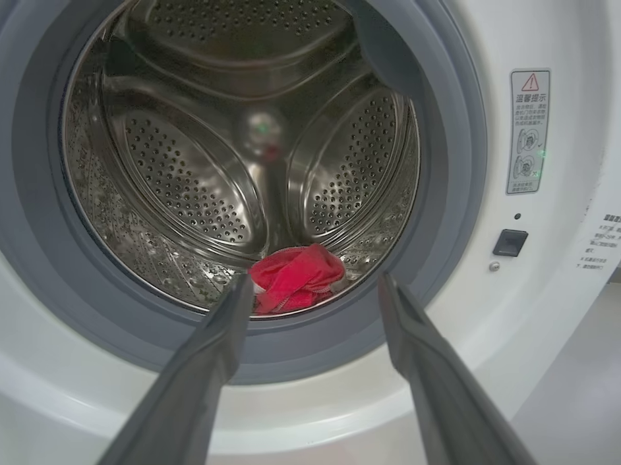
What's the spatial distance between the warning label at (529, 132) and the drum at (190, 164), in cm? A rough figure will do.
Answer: 45 centimeters
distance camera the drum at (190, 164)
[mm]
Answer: 507 millimeters
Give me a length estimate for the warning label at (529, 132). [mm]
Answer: 81 millimeters
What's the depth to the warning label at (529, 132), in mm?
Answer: 200 millimeters
